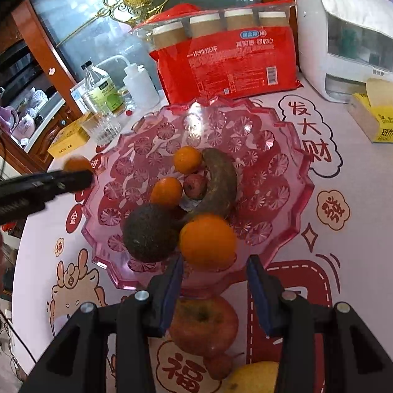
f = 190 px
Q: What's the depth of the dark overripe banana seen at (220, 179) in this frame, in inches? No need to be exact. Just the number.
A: 9
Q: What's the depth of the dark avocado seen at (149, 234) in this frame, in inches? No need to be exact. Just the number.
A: 6
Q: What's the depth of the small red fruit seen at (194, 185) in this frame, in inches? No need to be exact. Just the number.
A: 9
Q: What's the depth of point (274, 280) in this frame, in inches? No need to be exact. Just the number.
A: 3
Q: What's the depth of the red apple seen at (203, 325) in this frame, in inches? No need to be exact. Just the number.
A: 5
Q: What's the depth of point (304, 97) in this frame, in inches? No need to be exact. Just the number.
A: 12
